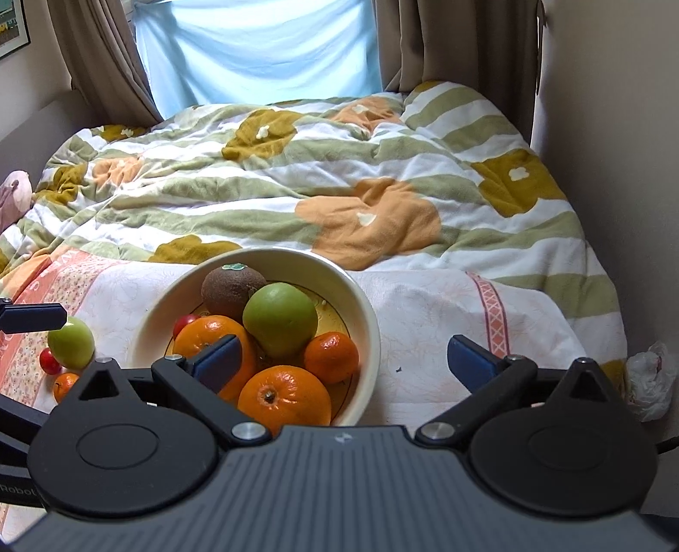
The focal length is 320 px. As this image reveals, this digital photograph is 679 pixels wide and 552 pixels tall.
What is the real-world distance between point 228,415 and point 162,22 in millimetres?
1724

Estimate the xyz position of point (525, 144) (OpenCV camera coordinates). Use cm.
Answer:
(48.9, -34.1, 69.2)

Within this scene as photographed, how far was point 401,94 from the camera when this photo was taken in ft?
3.34

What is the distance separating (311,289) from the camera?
0.892 ft

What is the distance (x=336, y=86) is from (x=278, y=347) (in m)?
1.34

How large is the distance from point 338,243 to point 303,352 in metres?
0.37

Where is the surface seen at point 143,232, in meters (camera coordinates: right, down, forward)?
(-0.501, -0.106, 0.707)

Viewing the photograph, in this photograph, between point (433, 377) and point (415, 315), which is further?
point (415, 315)

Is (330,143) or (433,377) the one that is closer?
(433,377)

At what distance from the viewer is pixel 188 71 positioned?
119.7 cm

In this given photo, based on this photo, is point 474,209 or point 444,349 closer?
point 444,349

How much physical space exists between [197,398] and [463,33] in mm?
1172

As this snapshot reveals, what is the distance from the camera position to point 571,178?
79.3cm

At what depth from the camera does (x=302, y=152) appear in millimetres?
731

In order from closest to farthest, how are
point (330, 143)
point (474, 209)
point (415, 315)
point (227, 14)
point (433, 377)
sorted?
point (433, 377) → point (415, 315) → point (474, 209) → point (330, 143) → point (227, 14)

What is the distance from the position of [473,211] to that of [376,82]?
93.8cm

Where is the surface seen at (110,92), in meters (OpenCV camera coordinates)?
(-1.136, -0.884, 1.084)

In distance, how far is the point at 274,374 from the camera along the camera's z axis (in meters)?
0.18

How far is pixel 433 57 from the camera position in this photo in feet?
2.71

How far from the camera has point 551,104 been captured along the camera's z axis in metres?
0.81

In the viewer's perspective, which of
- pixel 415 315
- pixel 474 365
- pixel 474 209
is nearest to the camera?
pixel 474 365

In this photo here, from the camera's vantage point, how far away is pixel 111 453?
42mm

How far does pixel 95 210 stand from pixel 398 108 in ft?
3.53
